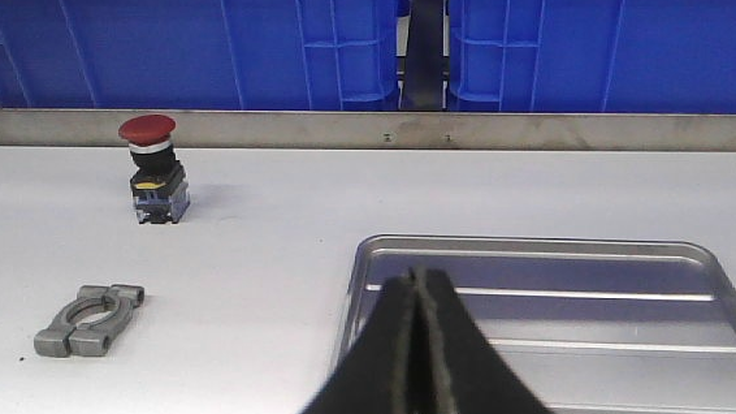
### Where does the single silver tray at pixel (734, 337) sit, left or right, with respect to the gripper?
Right, that's it.

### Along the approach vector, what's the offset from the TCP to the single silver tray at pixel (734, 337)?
Approx. 208 millimetres.

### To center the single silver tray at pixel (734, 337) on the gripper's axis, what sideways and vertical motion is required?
It's 182 millimetres right and 158 millimetres down in the gripper's frame.

